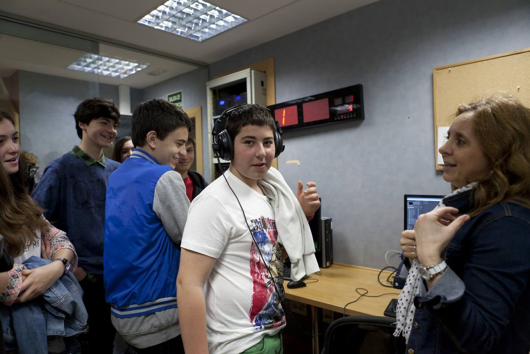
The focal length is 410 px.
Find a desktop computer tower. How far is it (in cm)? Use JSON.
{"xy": [326, 241], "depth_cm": 220.5}
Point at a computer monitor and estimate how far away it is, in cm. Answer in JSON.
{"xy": [418, 207], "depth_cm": 186.3}
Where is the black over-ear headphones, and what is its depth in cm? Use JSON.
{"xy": [226, 140], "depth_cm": 110.1}
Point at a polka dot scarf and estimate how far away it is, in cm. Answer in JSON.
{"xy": [414, 285], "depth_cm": 102.2}
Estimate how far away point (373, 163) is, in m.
2.100
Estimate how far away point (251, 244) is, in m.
1.056
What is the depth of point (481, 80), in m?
1.738
